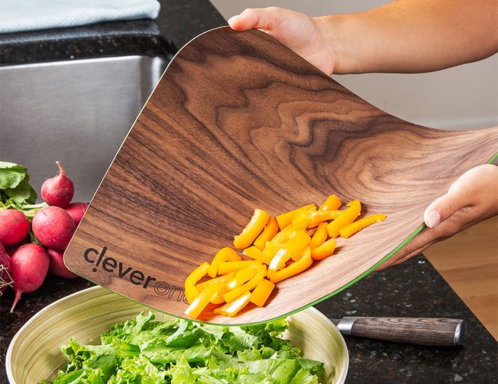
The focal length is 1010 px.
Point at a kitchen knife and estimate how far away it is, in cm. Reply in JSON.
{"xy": [406, 329], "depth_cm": 89.0}
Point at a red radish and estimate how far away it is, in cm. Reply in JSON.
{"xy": [28, 269], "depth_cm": 97.6}
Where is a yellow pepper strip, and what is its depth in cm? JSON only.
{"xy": [360, 224], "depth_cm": 91.1}
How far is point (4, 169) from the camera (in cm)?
104.2
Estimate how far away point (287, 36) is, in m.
1.103
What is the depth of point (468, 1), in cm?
121.5
